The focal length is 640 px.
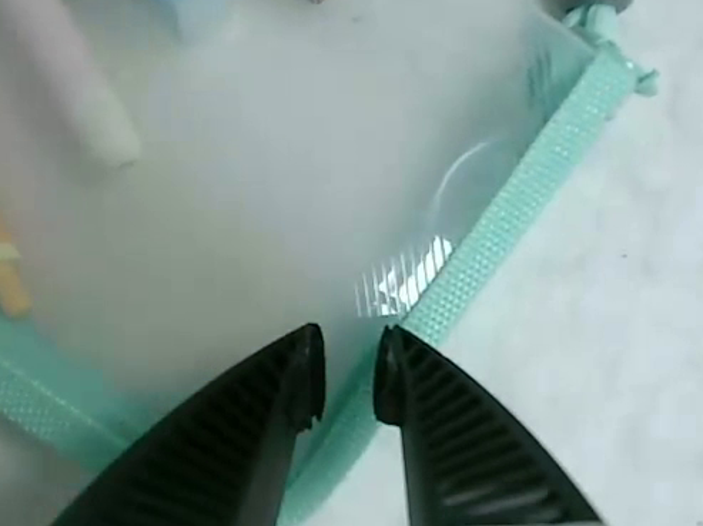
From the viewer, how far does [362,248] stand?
0.145 meters

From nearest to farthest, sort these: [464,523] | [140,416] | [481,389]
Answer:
[464,523]
[481,389]
[140,416]

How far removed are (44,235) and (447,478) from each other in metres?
0.101

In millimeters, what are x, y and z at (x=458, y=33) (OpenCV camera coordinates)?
(25, -54, 152)

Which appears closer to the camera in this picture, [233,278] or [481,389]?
[481,389]

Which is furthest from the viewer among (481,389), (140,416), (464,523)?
(140,416)

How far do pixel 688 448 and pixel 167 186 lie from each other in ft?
0.432

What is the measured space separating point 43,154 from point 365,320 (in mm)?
79

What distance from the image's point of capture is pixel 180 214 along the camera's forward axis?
14.3 cm

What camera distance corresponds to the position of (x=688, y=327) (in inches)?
5.80

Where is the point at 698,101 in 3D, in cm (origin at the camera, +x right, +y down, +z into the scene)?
(8.3, -3.8, 15.3)

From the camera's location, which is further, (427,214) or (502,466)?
(427,214)

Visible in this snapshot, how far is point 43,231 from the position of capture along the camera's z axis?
0.140 meters

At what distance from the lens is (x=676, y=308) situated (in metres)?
0.147

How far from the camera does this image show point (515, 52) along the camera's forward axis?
0.152m

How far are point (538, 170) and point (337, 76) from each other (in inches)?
2.00

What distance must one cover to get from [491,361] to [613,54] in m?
0.076

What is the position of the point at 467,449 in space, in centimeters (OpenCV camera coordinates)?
(1.7, 2.8, 9.6)

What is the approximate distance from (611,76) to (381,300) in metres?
0.074

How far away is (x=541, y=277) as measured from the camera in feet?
0.482

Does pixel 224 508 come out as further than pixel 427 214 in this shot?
No

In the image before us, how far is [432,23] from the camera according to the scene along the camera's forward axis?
0.497 ft

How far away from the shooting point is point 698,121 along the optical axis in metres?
0.152
